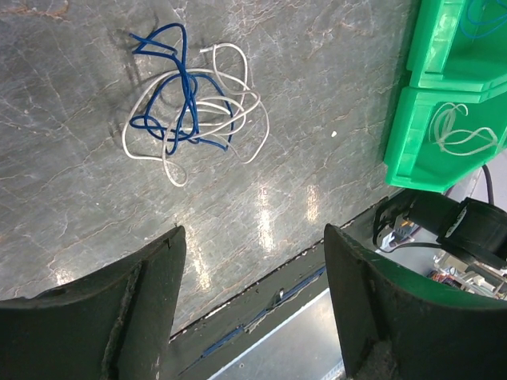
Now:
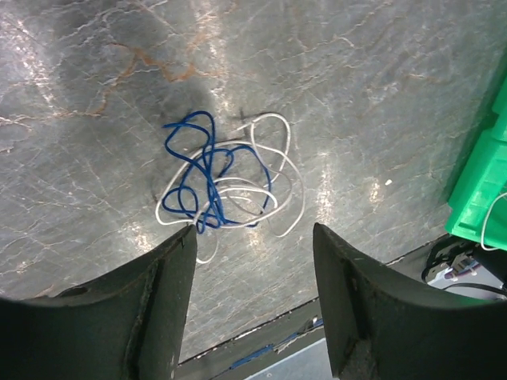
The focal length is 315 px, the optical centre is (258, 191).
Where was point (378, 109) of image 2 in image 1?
[319, 54]
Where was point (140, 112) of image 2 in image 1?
[104, 22]
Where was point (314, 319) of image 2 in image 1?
[281, 292]
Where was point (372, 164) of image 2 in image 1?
[318, 112]
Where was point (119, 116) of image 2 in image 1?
[82, 23]
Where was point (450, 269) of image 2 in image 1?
[393, 236]
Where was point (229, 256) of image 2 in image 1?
[196, 208]
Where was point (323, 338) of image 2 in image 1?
[291, 316]
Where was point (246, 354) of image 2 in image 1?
[217, 338]
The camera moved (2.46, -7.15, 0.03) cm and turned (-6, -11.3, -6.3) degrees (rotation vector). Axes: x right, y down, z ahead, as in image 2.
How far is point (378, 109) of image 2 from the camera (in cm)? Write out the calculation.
Same point in image 1: (319, 54)
Lens distortion: small
Without the rotation = (319, 54) rotated by (6, 11.3, 6.3) degrees = (411, 14)
Disparity in y = 14 - 109 = -95 px
Pixels from centre = 14 - 191 = -177 px
Depth = (focal length * move down - pixels from centre * move ahead) / disparity = (315 * (-7.15) - (-177) * 0.03) / (-95) = (-2252.25 - (-5.31)) / (-95) = -2246.94 / (-95) = 23.7 cm
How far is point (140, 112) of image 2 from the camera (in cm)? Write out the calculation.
Same point in image 1: (104, 22)
Lens distortion: small
Without the rotation = (104, 22) rotated by (6, 11.3, 6.3) degrees = (188, -22)
Disparity in y = -22 - 112 = -134 px
Pixels from centre = -22 - 191 = -213 px
Depth = (focal length * move down - pixels from centre * move ahead) / disparity = (315 * (-7.15) - (-213) * 0.03) / (-134) = (-2252.25 - (-6.39)) / (-134) = -2245.86 / (-134) = 16.8 cm
